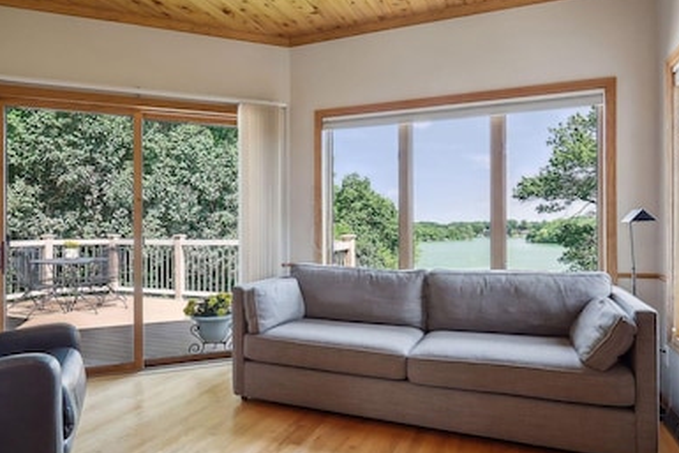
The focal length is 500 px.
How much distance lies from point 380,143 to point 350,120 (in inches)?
12.3

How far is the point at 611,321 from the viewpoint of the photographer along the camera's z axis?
7.81 feet

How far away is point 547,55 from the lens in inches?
136

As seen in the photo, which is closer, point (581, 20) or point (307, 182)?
point (581, 20)

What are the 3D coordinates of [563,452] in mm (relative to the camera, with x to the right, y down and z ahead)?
(1109, 1123, 2523)

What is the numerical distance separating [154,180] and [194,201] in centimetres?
38

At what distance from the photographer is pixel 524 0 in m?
3.48

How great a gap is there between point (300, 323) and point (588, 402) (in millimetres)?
1726

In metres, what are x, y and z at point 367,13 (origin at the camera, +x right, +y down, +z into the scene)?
(0.21, -1.63, 3.78)

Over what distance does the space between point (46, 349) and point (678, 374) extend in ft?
11.2

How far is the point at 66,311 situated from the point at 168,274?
82cm

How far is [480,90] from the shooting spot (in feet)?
11.9

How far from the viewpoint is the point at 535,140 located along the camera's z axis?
11.7ft

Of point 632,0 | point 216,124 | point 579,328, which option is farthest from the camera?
point 216,124

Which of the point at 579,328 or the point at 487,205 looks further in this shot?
the point at 487,205

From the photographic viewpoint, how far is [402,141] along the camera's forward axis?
3.95m

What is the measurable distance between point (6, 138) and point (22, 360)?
2217 mm

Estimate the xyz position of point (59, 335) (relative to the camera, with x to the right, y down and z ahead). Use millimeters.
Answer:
(-1469, 571, 2538)

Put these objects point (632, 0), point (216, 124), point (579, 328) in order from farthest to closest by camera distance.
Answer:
1. point (216, 124)
2. point (632, 0)
3. point (579, 328)

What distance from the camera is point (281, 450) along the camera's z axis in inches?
99.6

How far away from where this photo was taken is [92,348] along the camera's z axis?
3.77m

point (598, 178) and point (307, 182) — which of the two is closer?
point (598, 178)

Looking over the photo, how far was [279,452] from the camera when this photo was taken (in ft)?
8.23
